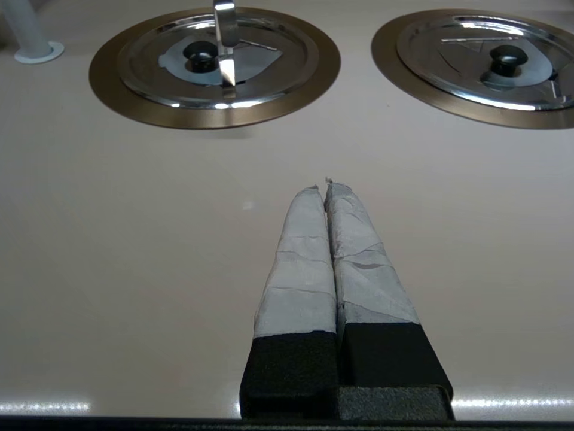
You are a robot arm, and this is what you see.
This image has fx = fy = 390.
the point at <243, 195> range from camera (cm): 33.6
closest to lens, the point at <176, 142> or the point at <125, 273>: point at <125, 273>
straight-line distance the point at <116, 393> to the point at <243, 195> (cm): 17.5
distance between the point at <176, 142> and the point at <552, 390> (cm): 35.5
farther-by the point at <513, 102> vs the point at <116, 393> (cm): 19.6
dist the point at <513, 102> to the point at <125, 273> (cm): 42.8
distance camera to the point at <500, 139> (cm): 38.8
